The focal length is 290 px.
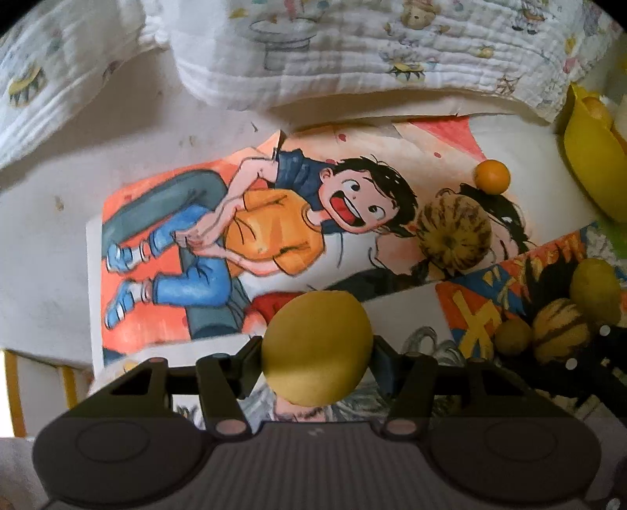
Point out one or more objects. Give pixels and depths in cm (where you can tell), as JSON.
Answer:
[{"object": "small yellow fruit", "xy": [513, 336], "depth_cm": 15.6}, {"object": "white printed quilt", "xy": [353, 47], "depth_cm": 12.3}, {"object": "round yellow fruit", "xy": [316, 347], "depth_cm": 11.9}, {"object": "yellow bowl", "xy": [592, 165]}, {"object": "small orange", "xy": [492, 177], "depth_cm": 21.0}, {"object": "striped yellow melon", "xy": [453, 232], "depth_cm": 16.2}]

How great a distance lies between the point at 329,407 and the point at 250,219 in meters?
0.136

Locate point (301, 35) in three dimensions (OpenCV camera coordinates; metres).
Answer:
(-0.007, -0.106, 0.100)

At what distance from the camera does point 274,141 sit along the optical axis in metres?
0.219

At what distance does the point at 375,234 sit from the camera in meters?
0.205

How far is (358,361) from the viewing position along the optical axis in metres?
0.123

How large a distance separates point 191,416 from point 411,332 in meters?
0.141

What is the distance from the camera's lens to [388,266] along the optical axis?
19.4 centimetres

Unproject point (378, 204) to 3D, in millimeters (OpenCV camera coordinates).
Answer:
(47, -50, 216)

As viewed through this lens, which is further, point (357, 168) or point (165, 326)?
point (357, 168)

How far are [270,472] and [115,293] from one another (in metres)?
0.188

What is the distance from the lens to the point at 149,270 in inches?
7.02

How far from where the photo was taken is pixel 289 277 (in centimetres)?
18.7

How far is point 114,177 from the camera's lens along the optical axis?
191mm

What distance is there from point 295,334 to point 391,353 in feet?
0.135

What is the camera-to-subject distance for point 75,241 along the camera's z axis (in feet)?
0.743

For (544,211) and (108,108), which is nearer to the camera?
(108,108)
